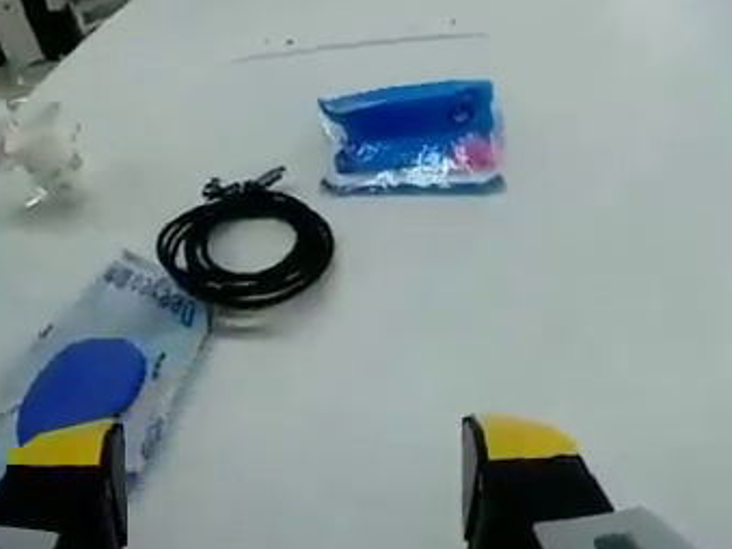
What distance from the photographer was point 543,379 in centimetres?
21.6

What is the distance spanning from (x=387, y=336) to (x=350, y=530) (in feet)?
0.340

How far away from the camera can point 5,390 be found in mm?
235

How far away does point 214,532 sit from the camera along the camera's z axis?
0.186m

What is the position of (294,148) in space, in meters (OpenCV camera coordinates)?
(-0.057, -0.102, 0.358)

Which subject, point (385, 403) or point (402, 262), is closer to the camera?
point (385, 403)

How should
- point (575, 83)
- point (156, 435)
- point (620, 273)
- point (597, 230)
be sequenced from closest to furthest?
point (156, 435), point (620, 273), point (597, 230), point (575, 83)

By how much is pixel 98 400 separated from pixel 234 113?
296 mm

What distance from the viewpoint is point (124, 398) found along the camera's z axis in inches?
8.96

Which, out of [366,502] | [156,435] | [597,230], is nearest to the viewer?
[366,502]

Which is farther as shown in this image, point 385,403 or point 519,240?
point 519,240

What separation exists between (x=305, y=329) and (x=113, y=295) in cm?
13.4

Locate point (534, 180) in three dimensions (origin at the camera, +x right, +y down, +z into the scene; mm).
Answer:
(119, -62, 300)

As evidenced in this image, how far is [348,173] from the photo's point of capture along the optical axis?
1.046ft

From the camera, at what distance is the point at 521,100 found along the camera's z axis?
36.1 cm

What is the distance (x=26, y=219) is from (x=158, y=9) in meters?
0.609

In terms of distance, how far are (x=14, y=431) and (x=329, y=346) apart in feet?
0.693

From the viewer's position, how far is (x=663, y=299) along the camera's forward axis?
22.9 centimetres

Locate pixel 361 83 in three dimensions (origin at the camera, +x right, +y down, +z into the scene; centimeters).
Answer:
(0.0, -18.1, 40.9)

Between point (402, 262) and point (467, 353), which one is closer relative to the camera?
point (467, 353)

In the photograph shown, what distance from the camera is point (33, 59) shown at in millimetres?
2992

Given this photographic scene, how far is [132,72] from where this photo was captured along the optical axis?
0.535 meters

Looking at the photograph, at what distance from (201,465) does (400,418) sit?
0.336 feet
